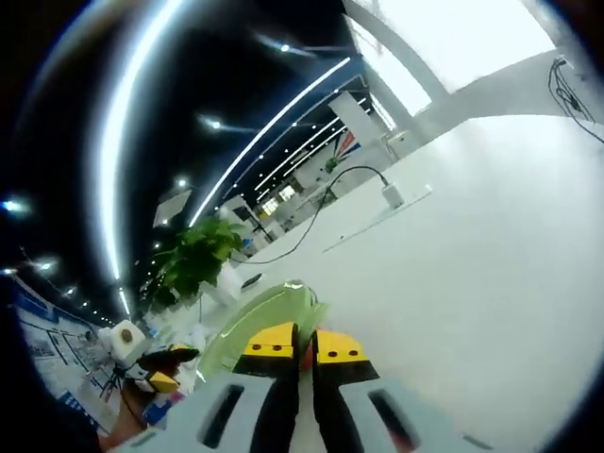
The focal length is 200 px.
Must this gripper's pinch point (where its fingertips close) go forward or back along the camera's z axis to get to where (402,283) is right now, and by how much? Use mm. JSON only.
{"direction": "forward", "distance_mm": 82}

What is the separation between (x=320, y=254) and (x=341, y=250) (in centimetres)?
8.6

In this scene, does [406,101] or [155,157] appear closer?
[155,157]

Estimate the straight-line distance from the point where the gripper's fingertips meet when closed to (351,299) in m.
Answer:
0.136

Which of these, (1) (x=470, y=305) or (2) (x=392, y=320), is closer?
(1) (x=470, y=305)

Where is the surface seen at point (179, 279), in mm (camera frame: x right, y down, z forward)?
(-421, 150, 518)

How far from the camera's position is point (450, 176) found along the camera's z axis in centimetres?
34.0

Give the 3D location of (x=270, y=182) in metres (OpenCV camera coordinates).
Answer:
(-1.210, -1.426, 5.490)

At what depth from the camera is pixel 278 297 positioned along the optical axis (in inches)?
8.68

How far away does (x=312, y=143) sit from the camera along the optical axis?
5355mm

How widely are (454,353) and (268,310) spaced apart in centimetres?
19.9

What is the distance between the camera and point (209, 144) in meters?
3.324

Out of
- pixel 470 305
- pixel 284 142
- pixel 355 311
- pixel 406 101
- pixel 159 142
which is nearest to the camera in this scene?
pixel 470 305

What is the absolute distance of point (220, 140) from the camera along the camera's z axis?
342.1cm

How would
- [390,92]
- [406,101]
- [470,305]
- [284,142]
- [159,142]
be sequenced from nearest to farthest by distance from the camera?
[470,305] < [159,142] < [406,101] < [390,92] < [284,142]

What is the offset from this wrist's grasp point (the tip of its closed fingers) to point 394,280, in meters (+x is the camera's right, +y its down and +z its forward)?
(0.089, 0.003, 0.097)

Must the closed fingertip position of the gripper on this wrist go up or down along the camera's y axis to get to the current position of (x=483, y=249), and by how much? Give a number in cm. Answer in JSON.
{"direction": "up", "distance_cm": 3.8}

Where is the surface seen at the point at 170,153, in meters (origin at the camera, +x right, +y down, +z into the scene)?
(-2.517, -1.401, 2.661)

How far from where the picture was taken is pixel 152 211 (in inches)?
135.23

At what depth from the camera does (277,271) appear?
0.625 m

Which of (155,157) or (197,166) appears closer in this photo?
(155,157)

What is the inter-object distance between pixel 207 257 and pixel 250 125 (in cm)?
396.8

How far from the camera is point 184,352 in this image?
0.208 meters

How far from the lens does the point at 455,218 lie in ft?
0.747

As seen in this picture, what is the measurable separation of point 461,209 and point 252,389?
31.1 cm

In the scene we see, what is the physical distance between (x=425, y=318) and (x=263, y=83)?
3.895 m

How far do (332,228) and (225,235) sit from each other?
1.171 ft
